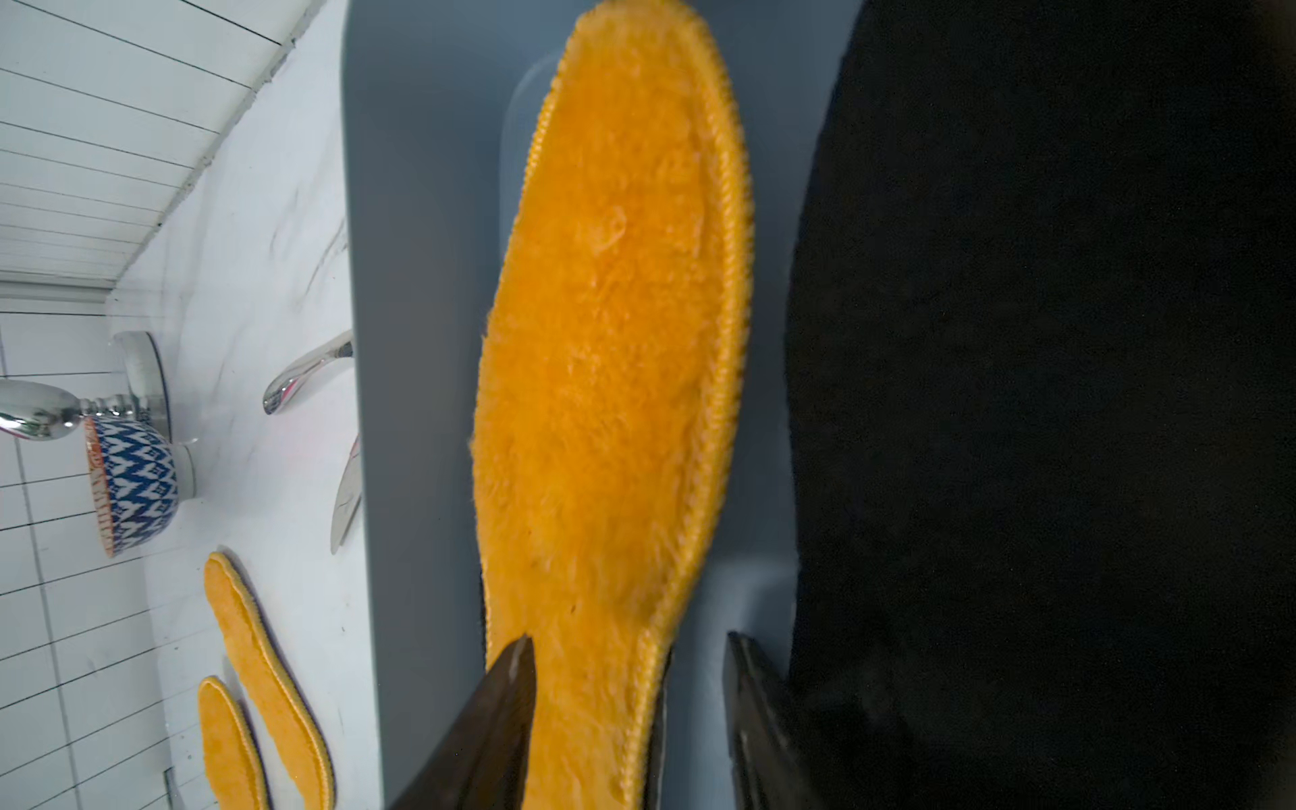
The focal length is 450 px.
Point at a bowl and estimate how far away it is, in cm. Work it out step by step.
Pixel: (142, 470)
Opposite edges: (132, 419), (150, 537)
Apparent size = √((150 − 132)² + (537 − 419)²) = 119 px
Physical size ≈ 9.6 cm
Distance from the camera = focal length × physical size / apparent size = 450 × 9.6 / 119 = 36.3 cm
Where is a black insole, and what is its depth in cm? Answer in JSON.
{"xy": [1041, 369], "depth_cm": 5.8}
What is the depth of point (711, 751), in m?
0.110
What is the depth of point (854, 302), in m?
0.070
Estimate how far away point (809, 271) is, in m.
0.074
